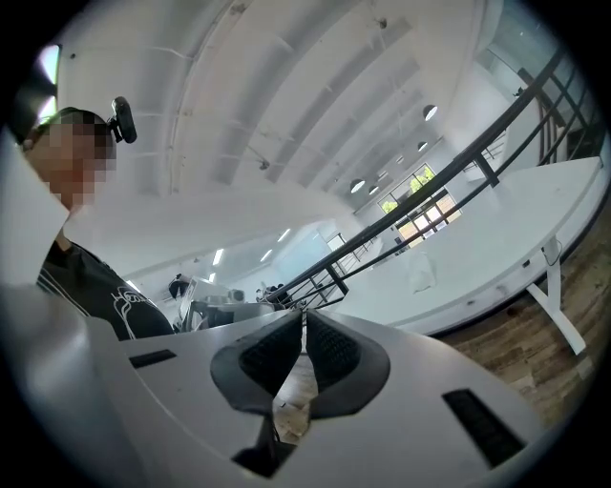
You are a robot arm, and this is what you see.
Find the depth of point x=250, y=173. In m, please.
3.54 m
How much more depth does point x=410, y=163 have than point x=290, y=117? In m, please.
2.63 m
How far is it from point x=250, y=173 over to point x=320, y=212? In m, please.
2.98 m
